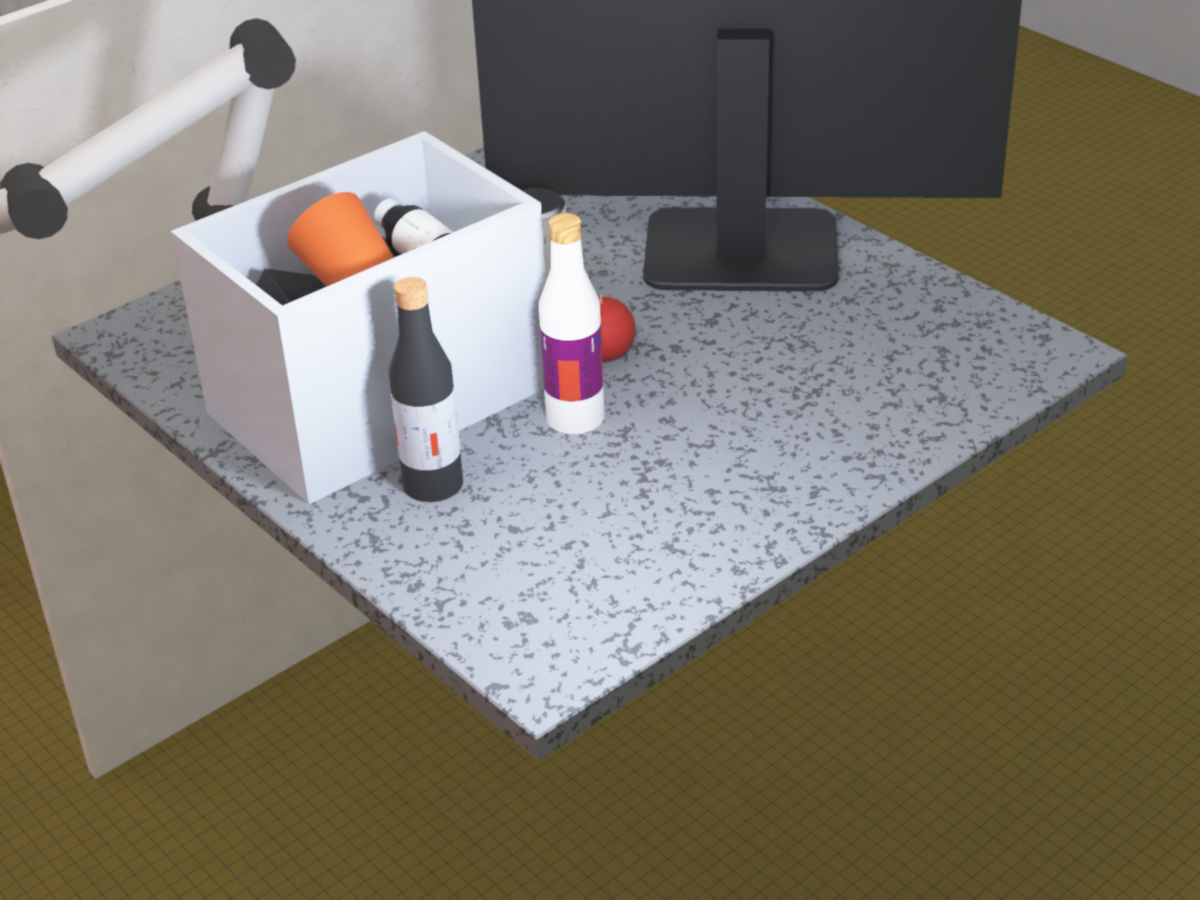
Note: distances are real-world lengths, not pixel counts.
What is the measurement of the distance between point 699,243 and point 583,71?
0.829 ft

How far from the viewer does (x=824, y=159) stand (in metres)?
2.129

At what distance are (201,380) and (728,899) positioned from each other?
3.560ft

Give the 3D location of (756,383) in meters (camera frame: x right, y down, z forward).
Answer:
(0.164, -0.070, 2.007)

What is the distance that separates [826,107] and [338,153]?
779mm

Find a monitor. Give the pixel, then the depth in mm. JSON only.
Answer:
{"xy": [747, 117], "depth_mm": 2075}

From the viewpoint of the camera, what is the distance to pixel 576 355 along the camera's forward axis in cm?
189.1

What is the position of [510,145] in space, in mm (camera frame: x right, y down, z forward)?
(-100, -341, 2147)

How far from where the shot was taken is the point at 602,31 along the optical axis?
80.90 inches

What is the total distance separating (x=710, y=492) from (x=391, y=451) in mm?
321

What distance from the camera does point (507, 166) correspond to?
2164mm

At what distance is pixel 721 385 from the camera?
2006 mm

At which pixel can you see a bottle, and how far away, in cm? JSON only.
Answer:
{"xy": [570, 335], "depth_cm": 187.6}

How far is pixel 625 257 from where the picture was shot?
221.4 centimetres

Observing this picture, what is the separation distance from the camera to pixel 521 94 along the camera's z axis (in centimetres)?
210.8

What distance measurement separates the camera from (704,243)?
7.259 feet

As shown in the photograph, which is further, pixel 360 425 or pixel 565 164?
pixel 565 164

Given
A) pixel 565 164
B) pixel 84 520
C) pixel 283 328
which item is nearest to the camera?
pixel 283 328

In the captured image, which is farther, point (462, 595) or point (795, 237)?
point (795, 237)
